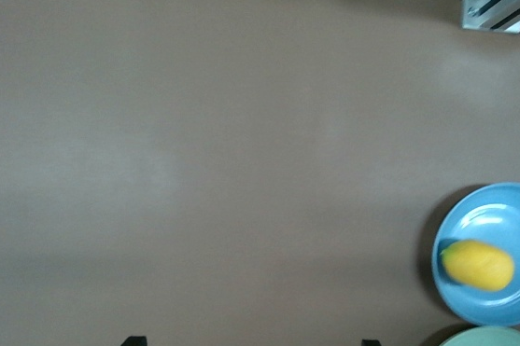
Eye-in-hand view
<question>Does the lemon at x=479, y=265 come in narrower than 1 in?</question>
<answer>nope</answer>
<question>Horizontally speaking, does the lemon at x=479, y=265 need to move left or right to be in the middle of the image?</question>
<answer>left</answer>
